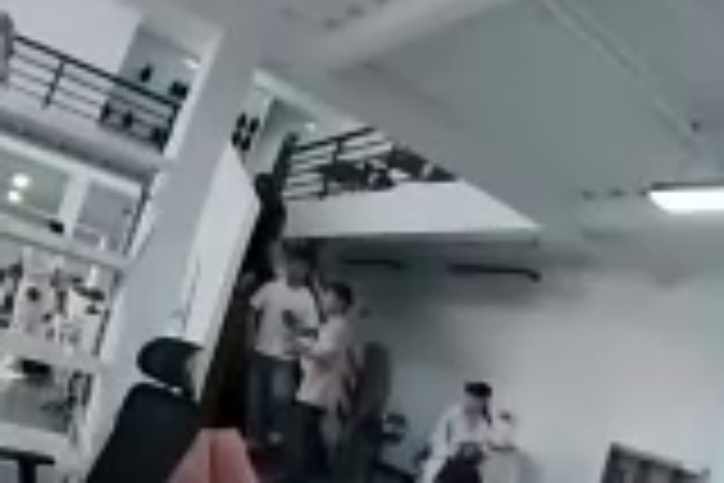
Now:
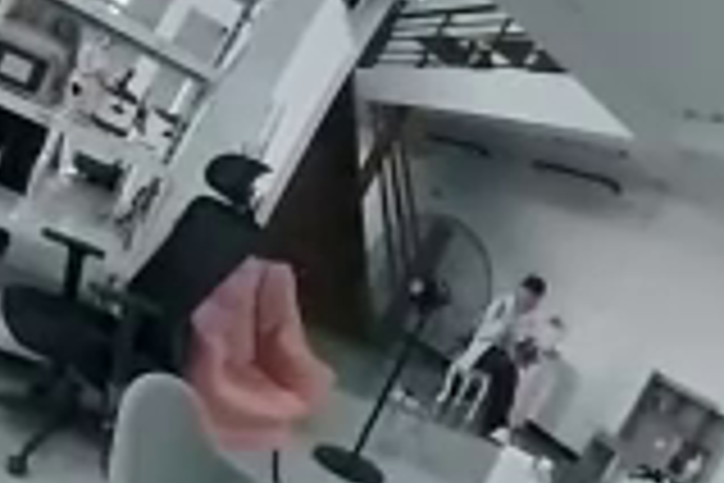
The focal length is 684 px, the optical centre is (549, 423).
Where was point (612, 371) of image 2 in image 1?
[571, 452]
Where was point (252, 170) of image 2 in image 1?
[182, 351]
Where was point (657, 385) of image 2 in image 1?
[618, 456]
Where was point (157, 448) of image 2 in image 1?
out of view
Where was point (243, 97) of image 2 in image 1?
[158, 276]
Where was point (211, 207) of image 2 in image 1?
[150, 393]
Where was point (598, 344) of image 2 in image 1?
[551, 428]
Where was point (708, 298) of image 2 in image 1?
[646, 364]
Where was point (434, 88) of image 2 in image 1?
[340, 216]
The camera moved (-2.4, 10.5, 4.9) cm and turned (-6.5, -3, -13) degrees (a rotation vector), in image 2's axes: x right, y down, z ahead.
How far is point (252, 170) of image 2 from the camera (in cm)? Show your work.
In image 1: (182, 351)
Lens distortion: too large to triangulate
Depth by eye ≈ 221.5 cm
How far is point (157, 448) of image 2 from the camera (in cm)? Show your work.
In image 1: out of view, so can't triangulate
Depth by eye ≈ 104.0 cm
